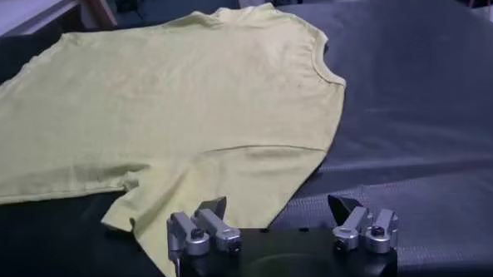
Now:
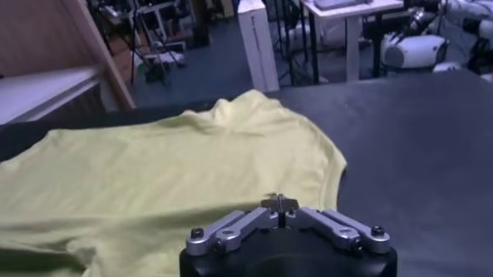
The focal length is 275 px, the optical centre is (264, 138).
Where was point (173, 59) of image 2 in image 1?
out of view
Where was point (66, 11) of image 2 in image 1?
out of view
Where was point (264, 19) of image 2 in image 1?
out of view
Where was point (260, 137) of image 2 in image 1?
[264, 30]
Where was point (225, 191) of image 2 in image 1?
[241, 64]
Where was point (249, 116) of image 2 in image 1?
[252, 16]
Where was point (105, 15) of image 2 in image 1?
out of view
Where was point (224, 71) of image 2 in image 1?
[203, 0]
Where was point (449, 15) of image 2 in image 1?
out of view
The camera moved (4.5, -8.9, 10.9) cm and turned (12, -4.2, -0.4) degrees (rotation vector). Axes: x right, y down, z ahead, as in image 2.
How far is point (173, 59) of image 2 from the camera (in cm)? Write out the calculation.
Same point in image 1: out of view, so can't triangulate
Estimated depth ≈ 405.2 cm
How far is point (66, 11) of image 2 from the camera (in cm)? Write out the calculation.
Same point in image 1: out of view, so can't triangulate
Estimated depth ≈ 131.3 cm
